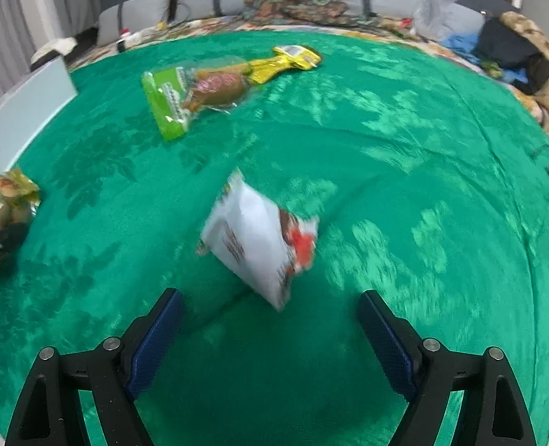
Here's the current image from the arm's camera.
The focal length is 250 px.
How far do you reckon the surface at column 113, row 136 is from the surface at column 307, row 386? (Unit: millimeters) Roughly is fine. 281 mm
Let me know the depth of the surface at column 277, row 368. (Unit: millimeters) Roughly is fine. 105 mm
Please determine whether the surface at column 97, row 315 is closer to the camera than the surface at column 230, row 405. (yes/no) no
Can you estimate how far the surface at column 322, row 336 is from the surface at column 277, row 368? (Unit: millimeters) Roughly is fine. 27 mm
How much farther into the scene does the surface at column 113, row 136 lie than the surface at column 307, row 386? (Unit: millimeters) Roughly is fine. 122 mm
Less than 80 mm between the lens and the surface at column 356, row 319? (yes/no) no
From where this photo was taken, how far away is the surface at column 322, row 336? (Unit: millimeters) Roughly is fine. 113 mm
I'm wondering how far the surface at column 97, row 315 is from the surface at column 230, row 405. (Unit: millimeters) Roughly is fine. 95 mm
